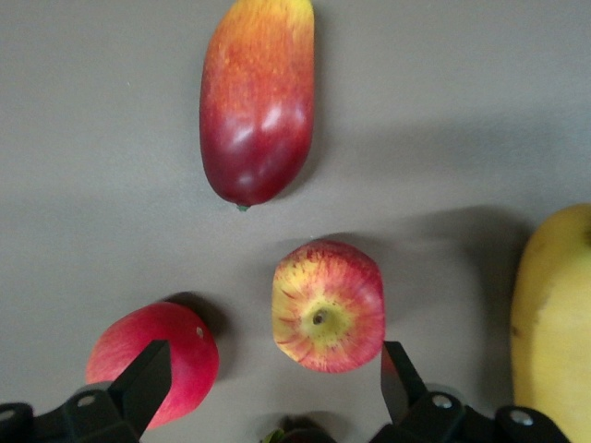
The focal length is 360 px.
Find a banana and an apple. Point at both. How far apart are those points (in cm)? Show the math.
Banana: at (550, 305), depth ≈ 18.9 cm
Apple: at (327, 311), depth ≈ 19.0 cm
Offset across the image ≈ 11.9 cm
Depth offset = 19.0 - 18.9 = 0.1 cm
Straight-line distance = √(offset across the image² + depth offset²) = √(11.9² + 0.1²) = 11.9 cm
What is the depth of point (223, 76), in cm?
18.1
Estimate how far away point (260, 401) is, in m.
0.27
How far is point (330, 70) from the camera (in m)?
0.23
